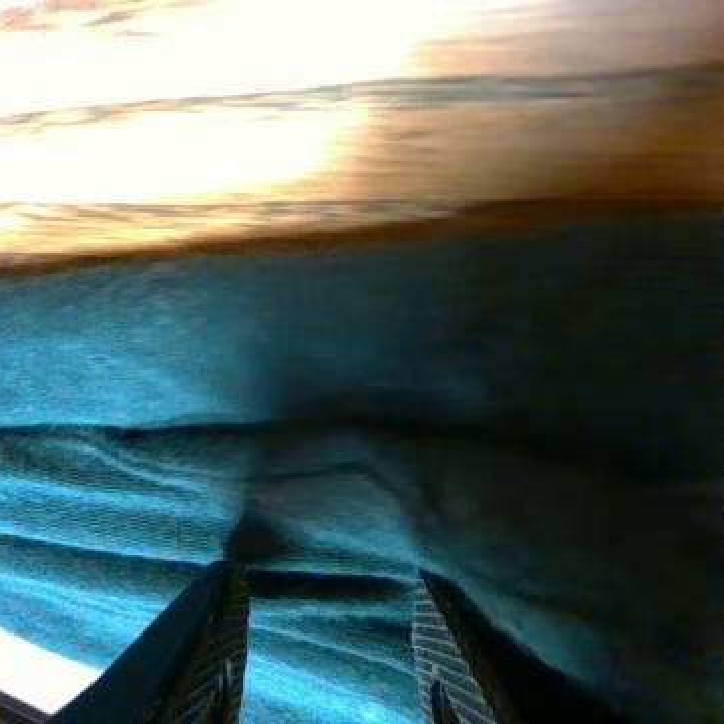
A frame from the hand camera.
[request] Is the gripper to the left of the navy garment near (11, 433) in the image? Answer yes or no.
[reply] No
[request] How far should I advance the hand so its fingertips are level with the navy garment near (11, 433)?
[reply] Something like 2.5 centimeters.
